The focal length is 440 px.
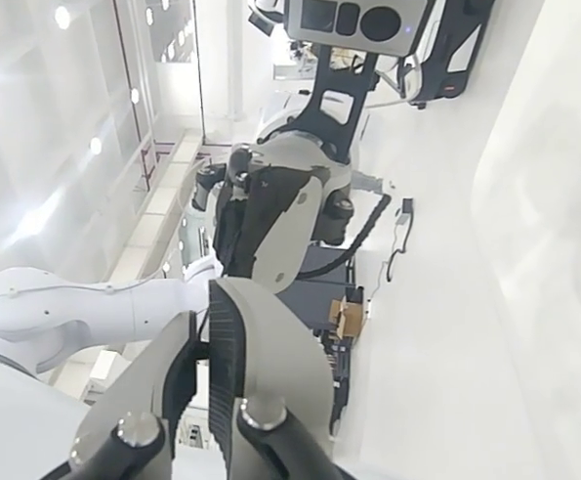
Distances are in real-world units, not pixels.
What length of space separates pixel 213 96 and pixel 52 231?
3456 millimetres

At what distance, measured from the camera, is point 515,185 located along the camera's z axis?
480 mm

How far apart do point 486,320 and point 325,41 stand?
2208 mm

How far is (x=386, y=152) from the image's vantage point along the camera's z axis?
488.7 centimetres

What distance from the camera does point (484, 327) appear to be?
2.22m

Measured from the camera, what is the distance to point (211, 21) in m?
6.87

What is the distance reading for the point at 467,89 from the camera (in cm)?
300.3

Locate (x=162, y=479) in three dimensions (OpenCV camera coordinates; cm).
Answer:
(-2.5, 4.8, 7.7)

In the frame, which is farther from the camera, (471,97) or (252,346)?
(471,97)

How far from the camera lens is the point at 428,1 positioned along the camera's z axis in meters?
0.22

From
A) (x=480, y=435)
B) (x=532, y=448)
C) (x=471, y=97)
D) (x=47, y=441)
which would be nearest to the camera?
(x=47, y=441)

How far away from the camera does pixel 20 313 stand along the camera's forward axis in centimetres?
49.2

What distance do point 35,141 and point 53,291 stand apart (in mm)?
5916

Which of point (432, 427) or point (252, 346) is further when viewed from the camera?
point (432, 427)

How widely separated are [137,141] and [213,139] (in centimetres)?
132.5

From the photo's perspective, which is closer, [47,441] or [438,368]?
[47,441]

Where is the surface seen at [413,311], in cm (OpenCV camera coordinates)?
(84.4, 54.7, 334.5)

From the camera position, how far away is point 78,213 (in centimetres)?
616.7

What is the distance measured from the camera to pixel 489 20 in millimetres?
2802

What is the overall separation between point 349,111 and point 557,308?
0.727 ft

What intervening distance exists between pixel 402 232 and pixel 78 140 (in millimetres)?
4722

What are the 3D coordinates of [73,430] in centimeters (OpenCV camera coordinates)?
(-20.8, 18.3, 36.4)

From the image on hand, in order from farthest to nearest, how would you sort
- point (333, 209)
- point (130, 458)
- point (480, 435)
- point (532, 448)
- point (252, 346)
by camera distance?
point (480, 435)
point (532, 448)
point (333, 209)
point (252, 346)
point (130, 458)
